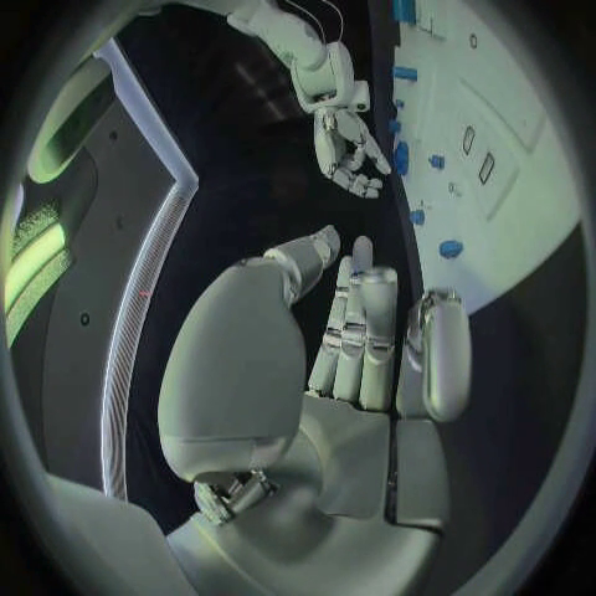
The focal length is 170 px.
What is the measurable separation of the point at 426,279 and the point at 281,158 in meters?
1.226

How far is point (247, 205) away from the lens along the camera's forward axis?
1.029m

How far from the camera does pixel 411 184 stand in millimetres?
263

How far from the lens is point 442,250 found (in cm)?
15.0

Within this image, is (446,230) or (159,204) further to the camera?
(159,204)

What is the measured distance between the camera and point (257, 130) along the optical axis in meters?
1.156

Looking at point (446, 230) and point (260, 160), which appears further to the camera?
point (260, 160)

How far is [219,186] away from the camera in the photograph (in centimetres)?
124.2

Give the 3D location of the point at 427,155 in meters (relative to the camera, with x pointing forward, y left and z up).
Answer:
(0.182, -0.194, 0.174)

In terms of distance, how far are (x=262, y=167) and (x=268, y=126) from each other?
0.352 meters

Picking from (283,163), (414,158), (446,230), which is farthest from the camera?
(283,163)

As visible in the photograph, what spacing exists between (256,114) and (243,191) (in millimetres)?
595

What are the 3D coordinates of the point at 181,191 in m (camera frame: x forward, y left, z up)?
(1.259, 1.151, 0.804)

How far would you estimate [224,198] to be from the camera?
115.5 cm

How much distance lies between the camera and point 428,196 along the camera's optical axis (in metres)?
0.205

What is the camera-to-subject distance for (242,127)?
1137mm

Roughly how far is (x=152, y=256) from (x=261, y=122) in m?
1.283

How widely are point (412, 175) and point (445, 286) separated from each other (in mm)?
191

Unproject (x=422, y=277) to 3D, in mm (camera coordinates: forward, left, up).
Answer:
(250, -211, 27)

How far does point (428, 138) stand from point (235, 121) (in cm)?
158.6

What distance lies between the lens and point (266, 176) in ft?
3.512

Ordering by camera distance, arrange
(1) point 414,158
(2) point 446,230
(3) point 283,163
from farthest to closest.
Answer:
1. (3) point 283,163
2. (1) point 414,158
3. (2) point 446,230

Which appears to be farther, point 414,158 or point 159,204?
point 159,204
